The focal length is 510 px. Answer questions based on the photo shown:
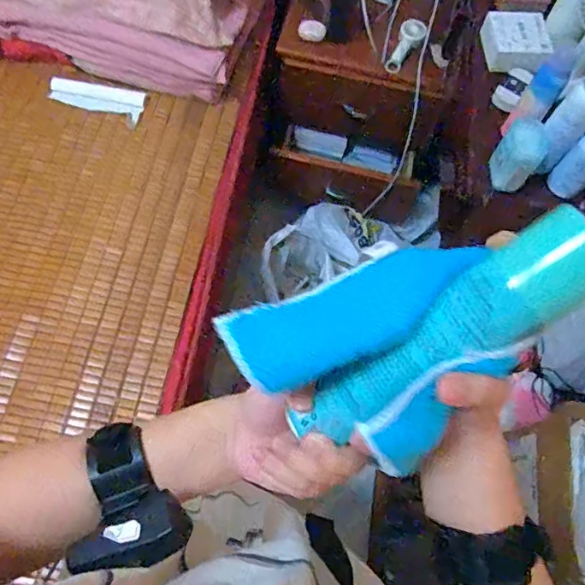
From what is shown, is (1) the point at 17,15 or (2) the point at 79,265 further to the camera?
(1) the point at 17,15

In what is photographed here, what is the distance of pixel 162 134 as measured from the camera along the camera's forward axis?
1058 millimetres

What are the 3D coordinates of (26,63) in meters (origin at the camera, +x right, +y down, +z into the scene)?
(-0.564, -0.486, 1.083)

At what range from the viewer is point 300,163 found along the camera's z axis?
1.46 meters

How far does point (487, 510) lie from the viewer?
0.32 metres

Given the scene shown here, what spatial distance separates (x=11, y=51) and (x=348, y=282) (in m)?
1.12

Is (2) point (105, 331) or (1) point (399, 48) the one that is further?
(1) point (399, 48)

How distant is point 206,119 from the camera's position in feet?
3.54

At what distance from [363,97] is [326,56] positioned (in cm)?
15.0

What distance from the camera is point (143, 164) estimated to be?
1.03m

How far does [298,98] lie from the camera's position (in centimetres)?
139.5

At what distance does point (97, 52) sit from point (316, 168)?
64.2 centimetres

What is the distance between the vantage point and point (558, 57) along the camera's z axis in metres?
0.68

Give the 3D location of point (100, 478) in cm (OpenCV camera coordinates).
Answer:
(-12.3, 11.9, 32.8)

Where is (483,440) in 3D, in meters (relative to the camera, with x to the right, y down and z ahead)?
(0.120, 0.093, 0.321)

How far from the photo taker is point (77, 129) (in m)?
1.05

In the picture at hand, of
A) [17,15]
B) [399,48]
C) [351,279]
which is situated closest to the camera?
[351,279]

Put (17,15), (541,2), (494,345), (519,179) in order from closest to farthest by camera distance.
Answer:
(494,345)
(519,179)
(541,2)
(17,15)

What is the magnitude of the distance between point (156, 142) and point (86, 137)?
14.0 centimetres

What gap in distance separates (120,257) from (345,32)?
0.86m

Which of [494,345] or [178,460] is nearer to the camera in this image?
[494,345]

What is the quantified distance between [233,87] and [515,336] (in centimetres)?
100.8

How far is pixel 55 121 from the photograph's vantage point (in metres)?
1.06
